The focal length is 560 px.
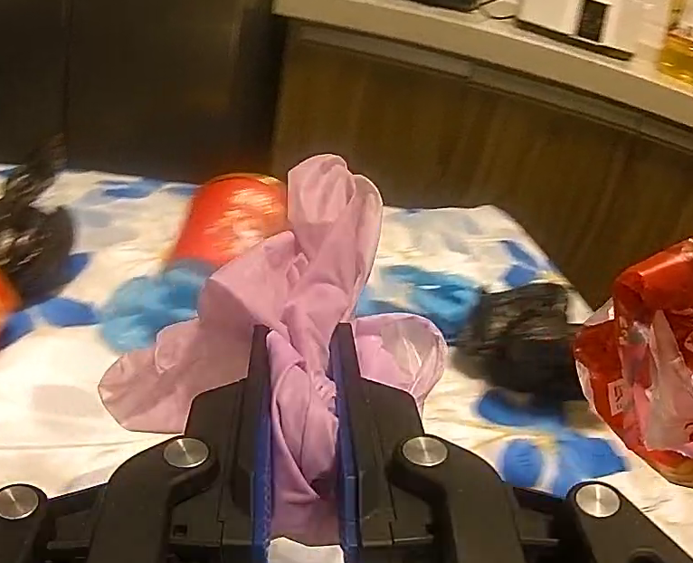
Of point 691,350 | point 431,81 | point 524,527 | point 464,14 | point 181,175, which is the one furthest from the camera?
point 464,14

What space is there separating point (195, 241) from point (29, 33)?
90.3 centimetres

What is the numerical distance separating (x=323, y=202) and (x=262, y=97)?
33.90 inches

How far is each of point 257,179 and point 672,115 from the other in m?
0.73

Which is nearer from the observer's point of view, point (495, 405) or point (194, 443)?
point (194, 443)

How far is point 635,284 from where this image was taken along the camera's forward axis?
0.15 meters

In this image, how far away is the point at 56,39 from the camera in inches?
34.34

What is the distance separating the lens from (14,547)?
0.06 metres

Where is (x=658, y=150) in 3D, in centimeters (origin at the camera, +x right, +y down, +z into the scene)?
(51.7, -19.7, 80.1)

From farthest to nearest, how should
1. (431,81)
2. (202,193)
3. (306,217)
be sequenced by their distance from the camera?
(431,81) → (202,193) → (306,217)

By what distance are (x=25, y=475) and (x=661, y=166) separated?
0.94m

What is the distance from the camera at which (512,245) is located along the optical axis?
1.745ft

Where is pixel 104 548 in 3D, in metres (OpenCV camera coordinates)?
(-0.029, 0.034, 0.060)

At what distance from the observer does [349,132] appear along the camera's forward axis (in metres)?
0.95

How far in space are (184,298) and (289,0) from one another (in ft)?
2.38

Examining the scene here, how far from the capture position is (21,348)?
0.27 m

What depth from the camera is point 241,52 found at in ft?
2.67

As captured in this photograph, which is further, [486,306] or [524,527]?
[486,306]

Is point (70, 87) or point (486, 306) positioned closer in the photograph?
point (486, 306)

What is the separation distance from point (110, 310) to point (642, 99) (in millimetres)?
815

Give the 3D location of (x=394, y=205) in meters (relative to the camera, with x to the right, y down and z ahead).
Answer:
(0.086, -0.135, 0.987)

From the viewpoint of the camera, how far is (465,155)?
906 mm

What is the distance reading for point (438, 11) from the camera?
99.1cm
